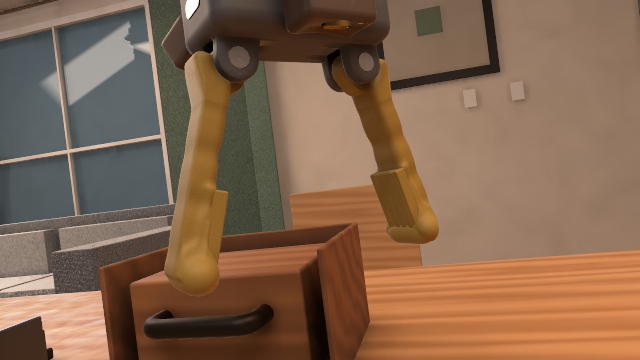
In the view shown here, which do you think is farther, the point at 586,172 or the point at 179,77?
the point at 179,77

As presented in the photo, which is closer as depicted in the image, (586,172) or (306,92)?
(586,172)

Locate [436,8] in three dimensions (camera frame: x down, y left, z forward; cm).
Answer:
(-116.1, -78.9, 314.5)

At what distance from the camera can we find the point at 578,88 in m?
2.984

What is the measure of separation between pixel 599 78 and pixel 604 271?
291.6 cm

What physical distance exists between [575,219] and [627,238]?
0.321 metres

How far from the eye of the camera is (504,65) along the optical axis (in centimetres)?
308.6

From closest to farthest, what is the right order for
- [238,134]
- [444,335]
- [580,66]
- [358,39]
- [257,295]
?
[358,39] < [257,295] < [444,335] < [580,66] < [238,134]

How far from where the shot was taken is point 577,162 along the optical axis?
9.836ft

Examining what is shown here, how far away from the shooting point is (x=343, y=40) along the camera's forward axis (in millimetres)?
209

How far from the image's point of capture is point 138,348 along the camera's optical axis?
14.13 inches

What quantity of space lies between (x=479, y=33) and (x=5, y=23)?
12.897 feet

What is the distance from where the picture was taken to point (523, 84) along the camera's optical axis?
10.044 ft

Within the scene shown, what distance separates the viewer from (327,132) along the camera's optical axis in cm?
338.5

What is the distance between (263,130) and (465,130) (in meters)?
1.419

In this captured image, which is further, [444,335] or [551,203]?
[551,203]

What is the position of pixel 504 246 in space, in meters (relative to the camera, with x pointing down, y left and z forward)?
(0.446, -1.238, 3.118)

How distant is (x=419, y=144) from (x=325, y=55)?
10.125 ft

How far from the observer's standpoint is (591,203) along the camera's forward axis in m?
2.985

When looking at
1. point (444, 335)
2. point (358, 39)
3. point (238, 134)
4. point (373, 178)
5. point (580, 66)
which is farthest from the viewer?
point (238, 134)

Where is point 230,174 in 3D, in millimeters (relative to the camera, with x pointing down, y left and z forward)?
(-41, 670, 3479)

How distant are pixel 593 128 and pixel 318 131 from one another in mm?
1812

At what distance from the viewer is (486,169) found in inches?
123.28
